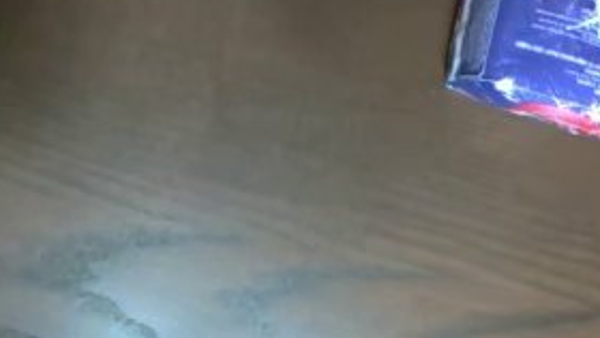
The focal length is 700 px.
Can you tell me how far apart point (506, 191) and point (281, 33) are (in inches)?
5.91

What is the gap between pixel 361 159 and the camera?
0.374 meters

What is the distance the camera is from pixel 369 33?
371mm

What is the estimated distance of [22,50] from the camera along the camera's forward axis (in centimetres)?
36.3

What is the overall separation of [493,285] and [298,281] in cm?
10.9

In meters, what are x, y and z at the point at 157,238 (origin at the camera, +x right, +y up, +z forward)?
(-0.072, -0.036, 0.371)

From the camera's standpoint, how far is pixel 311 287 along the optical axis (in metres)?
0.376

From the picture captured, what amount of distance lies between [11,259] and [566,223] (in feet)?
0.970

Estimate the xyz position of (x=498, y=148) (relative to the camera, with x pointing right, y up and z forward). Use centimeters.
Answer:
(11.1, 1.1, 37.8)

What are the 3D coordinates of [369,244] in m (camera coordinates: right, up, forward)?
(0.039, -0.041, 0.376)

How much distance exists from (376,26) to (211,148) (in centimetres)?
10.8

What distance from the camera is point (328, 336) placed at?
0.377 m

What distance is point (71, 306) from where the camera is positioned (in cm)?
37.0

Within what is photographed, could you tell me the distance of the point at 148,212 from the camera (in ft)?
1.213

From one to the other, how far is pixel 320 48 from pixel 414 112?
0.061m

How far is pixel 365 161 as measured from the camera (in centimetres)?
37.4

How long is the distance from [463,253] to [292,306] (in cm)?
9.9

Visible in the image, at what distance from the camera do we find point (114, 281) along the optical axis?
14.57 inches
